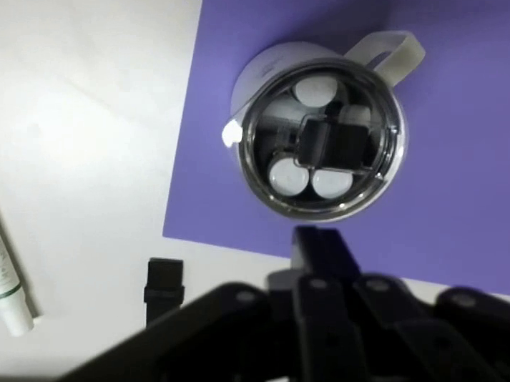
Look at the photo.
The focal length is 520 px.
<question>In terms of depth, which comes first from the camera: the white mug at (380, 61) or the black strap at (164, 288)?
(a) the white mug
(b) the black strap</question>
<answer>a</answer>
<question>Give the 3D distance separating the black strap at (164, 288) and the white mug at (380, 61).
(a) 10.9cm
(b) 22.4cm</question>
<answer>b</answer>
